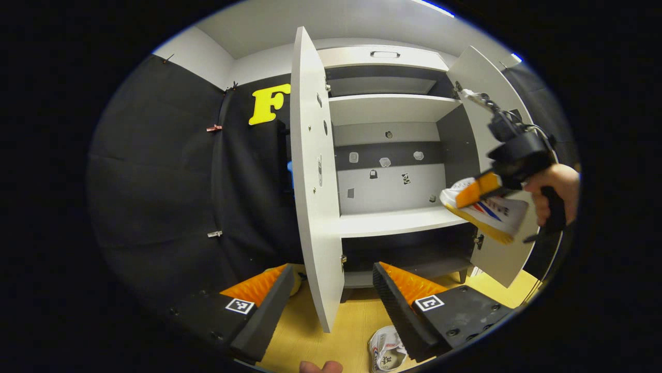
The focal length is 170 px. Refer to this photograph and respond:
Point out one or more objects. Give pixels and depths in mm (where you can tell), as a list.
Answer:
- shoe cabinet (393, 155): 663 mm
- yellow soft toy (297, 277)

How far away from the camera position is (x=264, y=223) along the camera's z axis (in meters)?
0.896

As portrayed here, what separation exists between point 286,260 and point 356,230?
678 millimetres

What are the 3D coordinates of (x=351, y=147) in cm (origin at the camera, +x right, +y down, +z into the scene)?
(9.5, -19.8, 68.9)

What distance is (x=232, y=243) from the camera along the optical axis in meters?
0.883

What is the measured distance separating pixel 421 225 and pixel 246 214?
90.5cm

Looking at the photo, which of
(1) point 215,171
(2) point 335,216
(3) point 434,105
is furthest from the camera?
(1) point 215,171

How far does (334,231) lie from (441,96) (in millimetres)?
732

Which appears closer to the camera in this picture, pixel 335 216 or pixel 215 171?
pixel 335 216

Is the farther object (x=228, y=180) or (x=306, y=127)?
(x=228, y=180)

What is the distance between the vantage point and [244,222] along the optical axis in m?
0.892

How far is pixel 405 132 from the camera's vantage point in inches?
25.35

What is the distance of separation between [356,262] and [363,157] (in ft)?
1.591

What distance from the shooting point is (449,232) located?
1.859ft

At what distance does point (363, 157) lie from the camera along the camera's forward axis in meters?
0.685

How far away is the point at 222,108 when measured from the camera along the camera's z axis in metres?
0.906

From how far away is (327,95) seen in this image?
1.378 feet

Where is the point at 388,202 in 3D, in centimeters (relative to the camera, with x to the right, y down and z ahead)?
(25.4, 6.8, 68.2)
